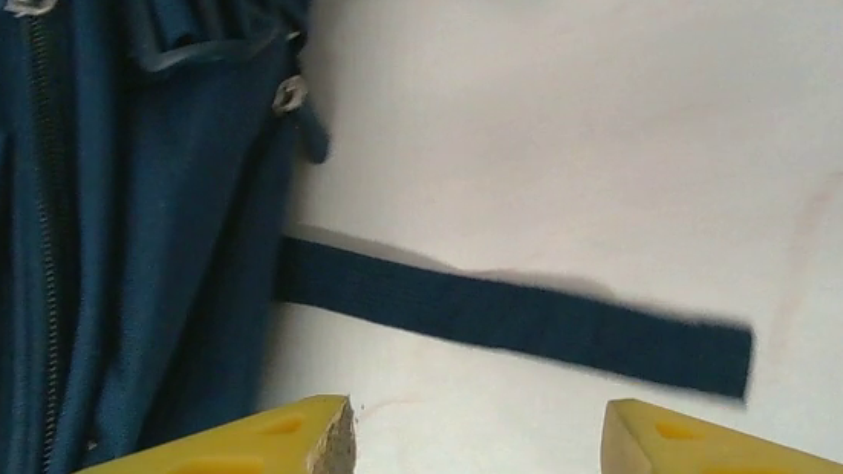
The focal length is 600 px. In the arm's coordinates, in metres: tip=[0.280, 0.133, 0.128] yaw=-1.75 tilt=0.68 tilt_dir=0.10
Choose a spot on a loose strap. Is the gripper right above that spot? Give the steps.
Loose strap: pixel (519, 324)
Going straight down, the gripper lands at: (551, 371)
Gap right in the picture ≈ -0.011 m
Gap up in the picture ≈ 0.016 m
Picture right, in the arm's axes = (cos(yaw), sin(yaw)) = (cos(-1.75), sin(-1.75)) = (-0.178, -0.984)
Picture up, in the arm's axes = (-sin(yaw), cos(yaw)) = (0.984, -0.178)
Move = gap right · picture right + gap up · picture up = -0.011 · (-0.178, -0.984) + 0.016 · (0.984, -0.178) = (0.018, 0.008) m
Goal = tip + move = (0.280, 0.133) + (0.018, 0.008) = (0.298, 0.141) m
Distance to move = √(0.018² + 0.008²) = 0.01970 m
Lined up (within 0.02 m)? 0.01970 < 0.02, so yes
